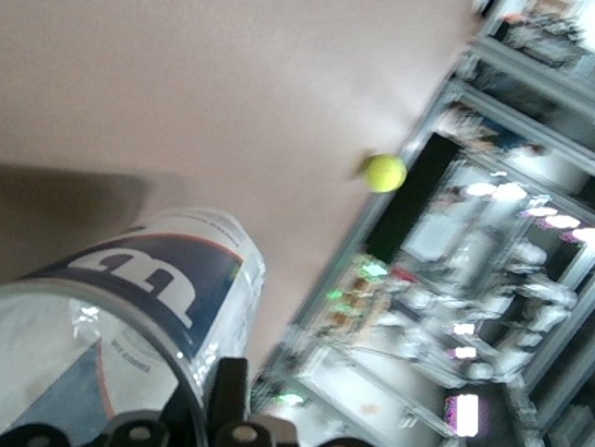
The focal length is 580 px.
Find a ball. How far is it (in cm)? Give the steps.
Location: (384, 171)
Edge pixels: (365, 179), (403, 166)
Span in the image = √((403 - 365)² + (179 - 166)²) = 40 px
True span ≈ 6.2 cm
Depth = focal length · true span / span in the image = 580 · 6.2 / 40 = 89.9 cm
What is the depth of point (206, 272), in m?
0.179
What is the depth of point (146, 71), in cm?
25.6
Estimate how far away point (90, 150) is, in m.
0.254
